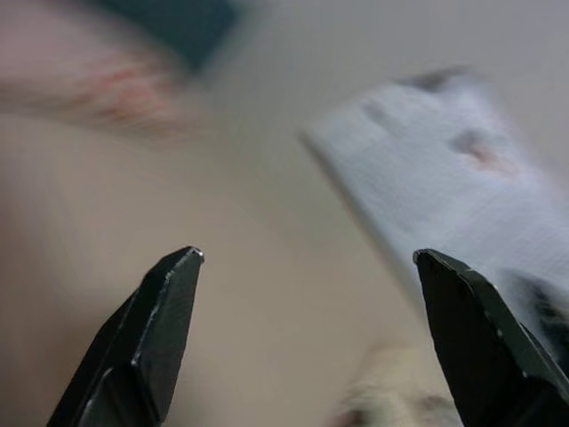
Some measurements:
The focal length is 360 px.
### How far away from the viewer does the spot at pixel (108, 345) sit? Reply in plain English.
Looks like 6.9 centimetres.

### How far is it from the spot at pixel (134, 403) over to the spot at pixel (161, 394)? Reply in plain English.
About 0.9 centimetres.

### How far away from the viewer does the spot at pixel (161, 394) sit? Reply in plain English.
Close to 7.7 centimetres.

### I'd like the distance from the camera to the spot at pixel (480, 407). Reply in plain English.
7.5 centimetres.

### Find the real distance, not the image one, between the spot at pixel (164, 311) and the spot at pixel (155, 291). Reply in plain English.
Somewhere around 0.5 centimetres.

